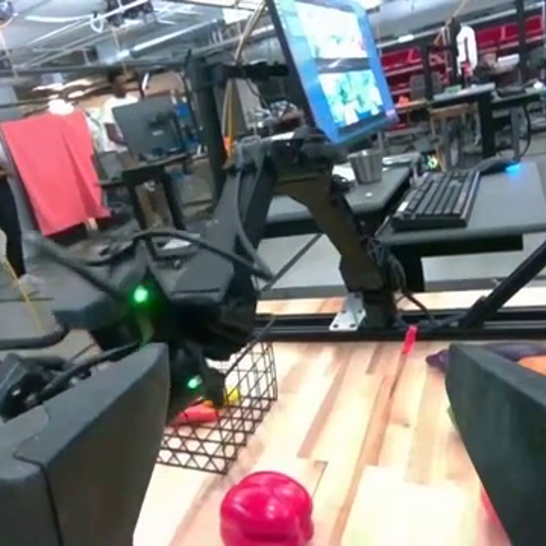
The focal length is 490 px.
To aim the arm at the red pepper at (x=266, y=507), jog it 1.0 cm left and 29.1 cm down.
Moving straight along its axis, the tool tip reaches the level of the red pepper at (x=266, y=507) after 24.9 cm.
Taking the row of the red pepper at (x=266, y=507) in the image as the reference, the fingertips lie above it.
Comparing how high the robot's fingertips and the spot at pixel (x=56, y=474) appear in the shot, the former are higher.
